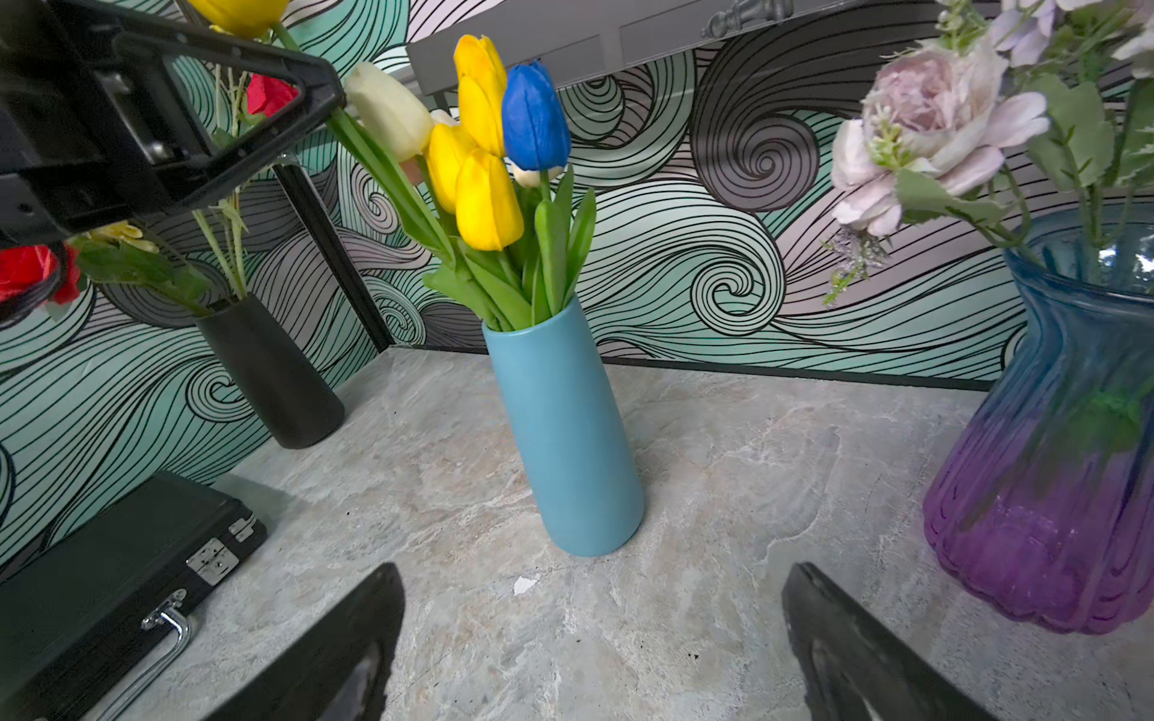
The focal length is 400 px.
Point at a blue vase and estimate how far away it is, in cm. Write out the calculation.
Pixel: (563, 437)
Edge pixels: (518, 447), (619, 415)
Size in pixels = √((619 − 518)² + (447 − 415)²) = 106 px
Physical size ≈ 8.4 cm
Distance = focal length × physical size ÷ size in pixels = 400 × 8.4 ÷ 106 = 31.7 cm
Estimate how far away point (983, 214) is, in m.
0.169
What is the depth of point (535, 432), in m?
0.300
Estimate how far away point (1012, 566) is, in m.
0.249
